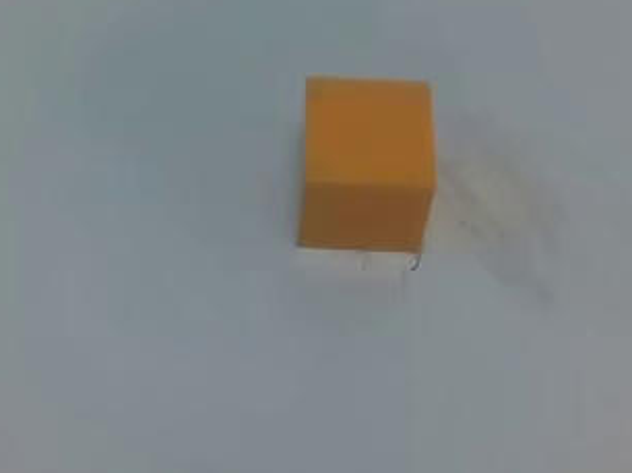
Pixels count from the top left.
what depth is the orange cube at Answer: 37.3cm.
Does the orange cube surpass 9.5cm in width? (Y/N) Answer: N.
